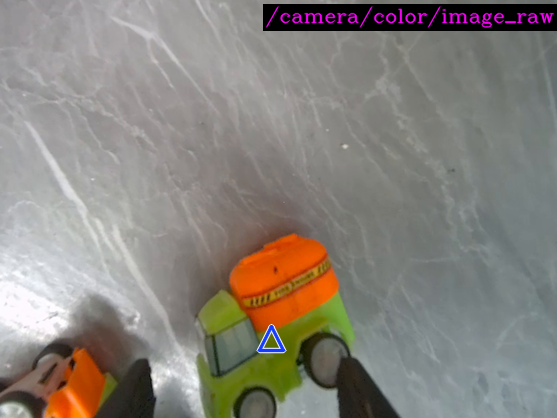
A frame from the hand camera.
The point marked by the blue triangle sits 0.011 m from the gripper's fingertips.
